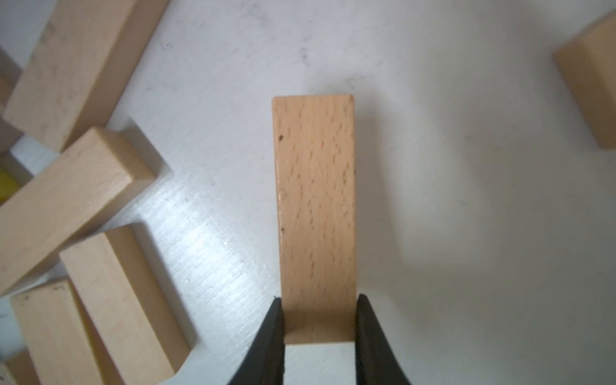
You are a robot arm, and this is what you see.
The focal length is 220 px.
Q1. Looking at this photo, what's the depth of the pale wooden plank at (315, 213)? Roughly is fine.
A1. The depth is 0.08 m.

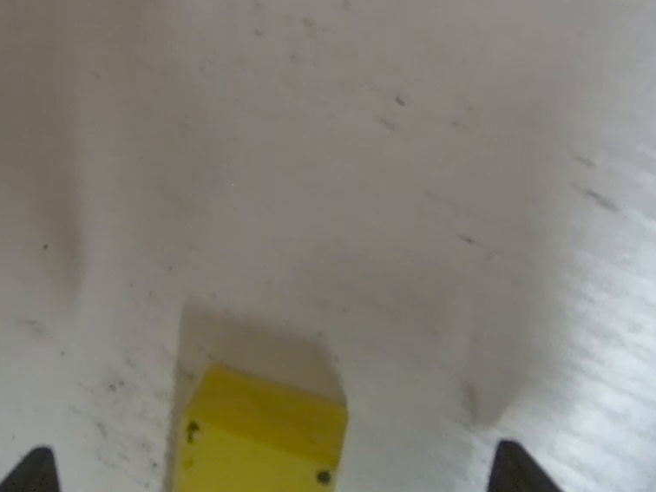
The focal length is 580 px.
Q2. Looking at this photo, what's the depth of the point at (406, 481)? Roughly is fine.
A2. The depth is 0.12 m.

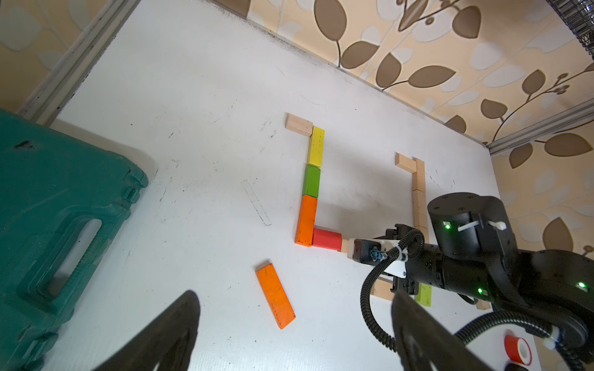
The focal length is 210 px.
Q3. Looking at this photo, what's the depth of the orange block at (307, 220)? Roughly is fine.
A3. The depth is 0.39 m.

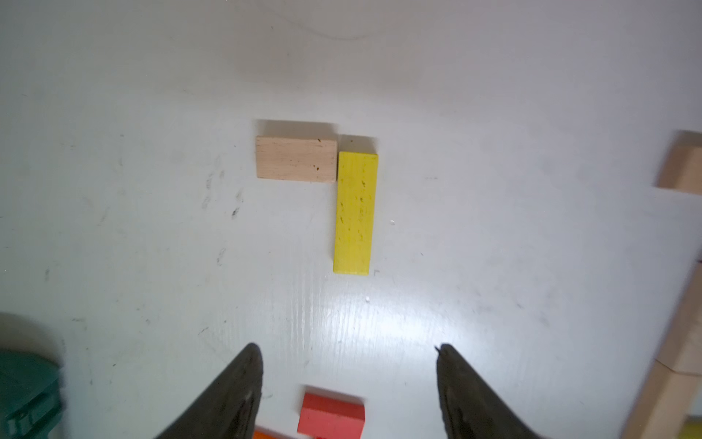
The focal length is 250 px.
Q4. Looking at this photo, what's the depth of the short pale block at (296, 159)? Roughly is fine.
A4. The depth is 0.18 m.

